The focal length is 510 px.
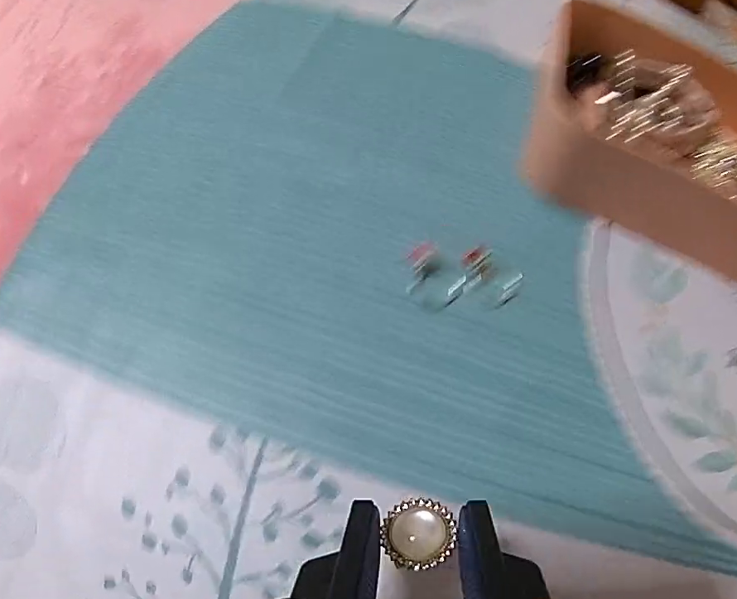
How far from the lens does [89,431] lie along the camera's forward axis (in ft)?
0.500

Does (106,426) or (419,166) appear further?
(419,166)

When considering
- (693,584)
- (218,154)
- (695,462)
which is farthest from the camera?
(218,154)

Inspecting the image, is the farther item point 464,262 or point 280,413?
point 464,262

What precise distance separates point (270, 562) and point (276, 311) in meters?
0.083

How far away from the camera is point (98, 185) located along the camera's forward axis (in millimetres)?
201

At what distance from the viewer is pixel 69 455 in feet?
0.486

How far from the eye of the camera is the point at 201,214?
0.194 meters

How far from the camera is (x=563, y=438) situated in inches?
6.31

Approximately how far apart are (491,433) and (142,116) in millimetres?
212

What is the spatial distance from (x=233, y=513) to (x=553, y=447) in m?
0.108

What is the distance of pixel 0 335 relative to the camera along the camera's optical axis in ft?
0.547

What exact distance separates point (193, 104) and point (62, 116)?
0.279m

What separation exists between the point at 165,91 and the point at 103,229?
0.282 feet

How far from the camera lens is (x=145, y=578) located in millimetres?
132

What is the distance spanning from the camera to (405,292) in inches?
7.17

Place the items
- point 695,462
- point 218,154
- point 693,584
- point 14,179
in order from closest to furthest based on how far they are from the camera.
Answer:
point 693,584, point 695,462, point 218,154, point 14,179

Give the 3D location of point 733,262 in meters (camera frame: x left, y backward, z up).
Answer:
(-0.163, -0.188, 0.024)

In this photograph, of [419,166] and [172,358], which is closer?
[172,358]

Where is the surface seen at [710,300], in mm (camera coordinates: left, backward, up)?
(-153, -193, 6)

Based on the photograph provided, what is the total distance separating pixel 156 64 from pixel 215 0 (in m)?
0.131

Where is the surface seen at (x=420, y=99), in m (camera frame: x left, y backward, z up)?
(-0.023, -0.232, 0.097)

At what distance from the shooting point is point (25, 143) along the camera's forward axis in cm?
38.4
